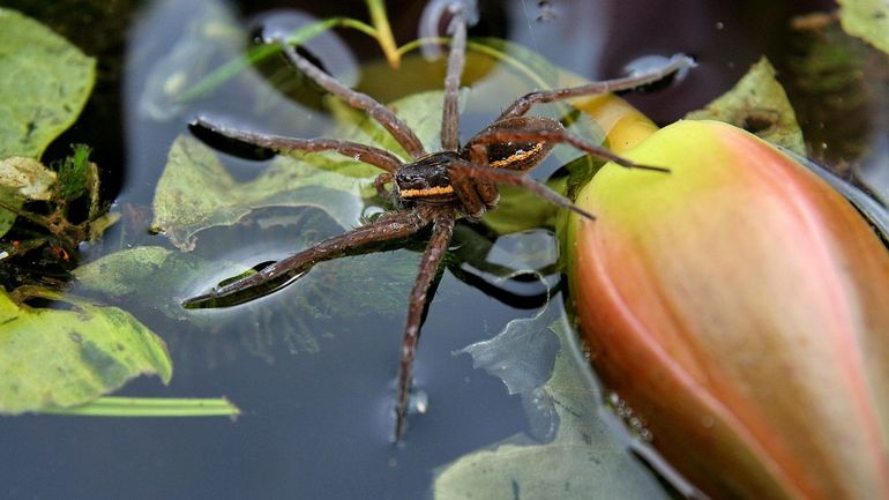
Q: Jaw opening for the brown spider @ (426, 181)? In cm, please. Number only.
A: 5.5
